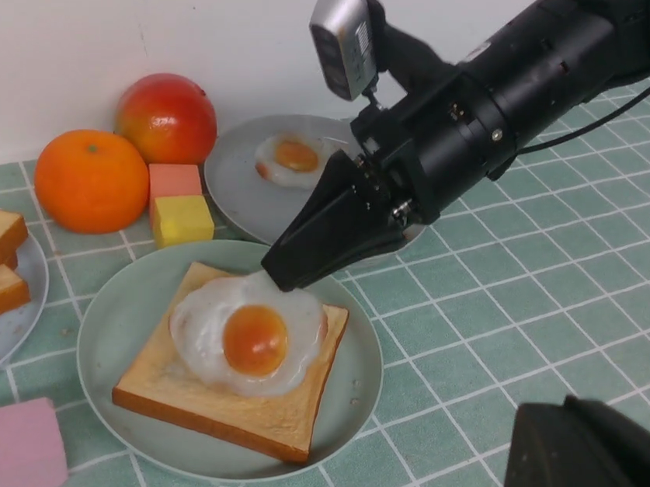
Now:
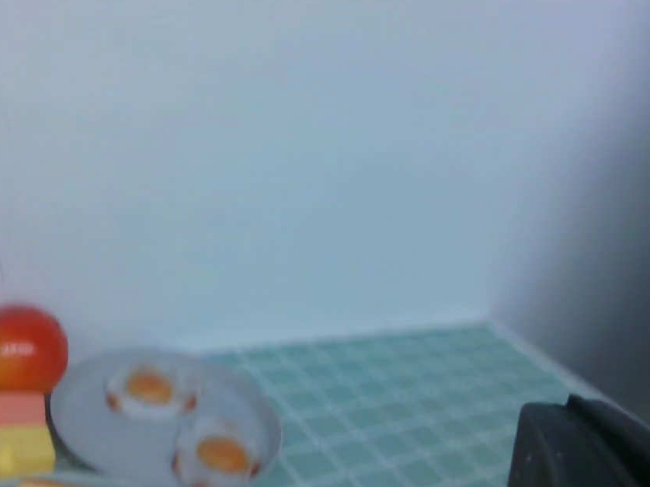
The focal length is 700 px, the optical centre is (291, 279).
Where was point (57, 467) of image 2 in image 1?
[217, 235]
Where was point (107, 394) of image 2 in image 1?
[257, 164]
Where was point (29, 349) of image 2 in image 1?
[179, 123]
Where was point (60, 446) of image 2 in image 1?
[217, 214]
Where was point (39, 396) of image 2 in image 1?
[193, 167]
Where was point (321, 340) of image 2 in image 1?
hidden
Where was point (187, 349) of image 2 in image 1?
[332, 114]
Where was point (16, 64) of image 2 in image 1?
out of view
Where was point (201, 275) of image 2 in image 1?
hidden
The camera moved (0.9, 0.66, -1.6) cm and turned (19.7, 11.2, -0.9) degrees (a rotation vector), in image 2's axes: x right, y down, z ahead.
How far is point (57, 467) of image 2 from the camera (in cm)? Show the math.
Match in image 1: (217, 235)
Lens distortion: small
Corrected for the turn = (217, 235) rotated by (-19.7, -11.2, 0.9) degrees = (65, 483)
Parallax in y = 483 − 467 = 16 px
Pixels from centre = 483 − 279 = 204 px
Depth = (focal length × move down − pixels from centre × move ahead) ÷ parallax = (700 × 0.66 − 204 × (-1.6)) ÷ 16 = (462 − (-326.4)) ÷ 16 = 788.4 ÷ 16 = 49.3 cm
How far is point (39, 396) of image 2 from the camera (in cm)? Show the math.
Match in image 1: (193, 167)
Lens distortion: small
Corrected for the turn = (193, 167) rotated by (-19.7, -11.2, 0.9) degrees = (46, 409)
Parallax in y = 409 − 396 = 13 px
Pixels from centre = 409 − 279 = 130 px
Depth = (focal length × move down − pixels from centre × move ahead) ÷ parallax = (700 × 0.66 − 130 × (-1.6)) ÷ 13 = (462 − (-208)) ÷ 13 = 670 ÷ 13 = 51.5 cm
